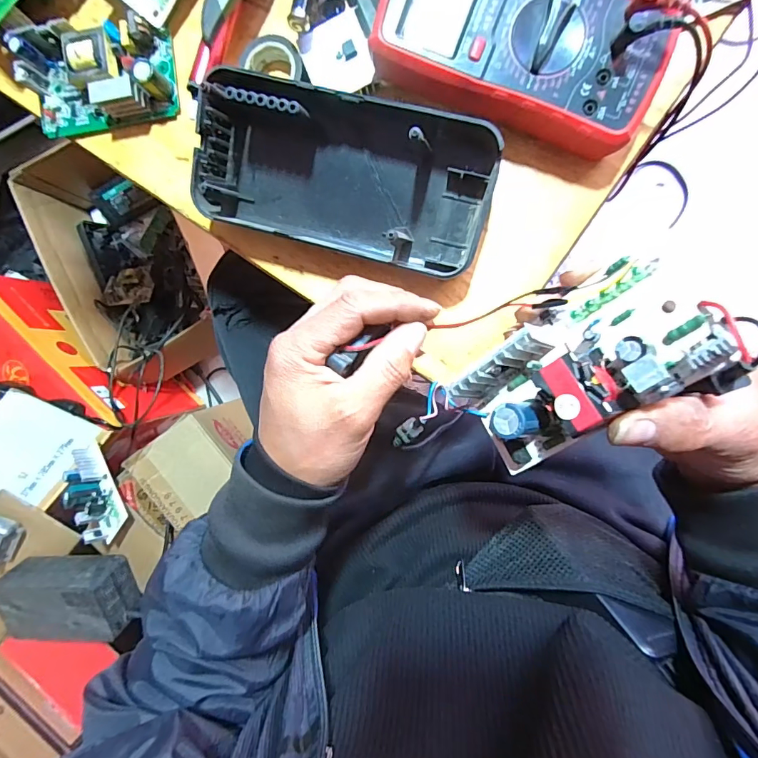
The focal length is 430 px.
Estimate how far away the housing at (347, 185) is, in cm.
30.6
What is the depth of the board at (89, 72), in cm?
34.3
